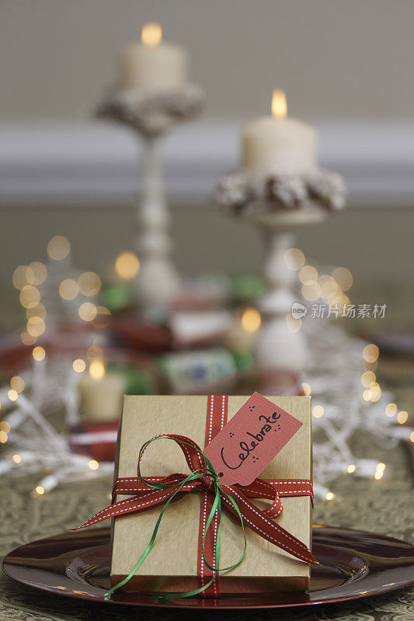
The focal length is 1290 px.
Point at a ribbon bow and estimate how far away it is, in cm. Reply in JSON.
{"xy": [222, 497], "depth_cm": 92.6}
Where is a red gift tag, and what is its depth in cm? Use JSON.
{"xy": [251, 440], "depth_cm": 93.8}
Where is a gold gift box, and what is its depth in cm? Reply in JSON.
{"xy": [186, 510], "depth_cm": 93.1}
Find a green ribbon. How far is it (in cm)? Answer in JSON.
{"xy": [209, 521], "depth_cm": 91.2}
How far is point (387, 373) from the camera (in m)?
1.844
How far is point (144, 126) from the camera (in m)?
2.126
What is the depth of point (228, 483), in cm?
93.0
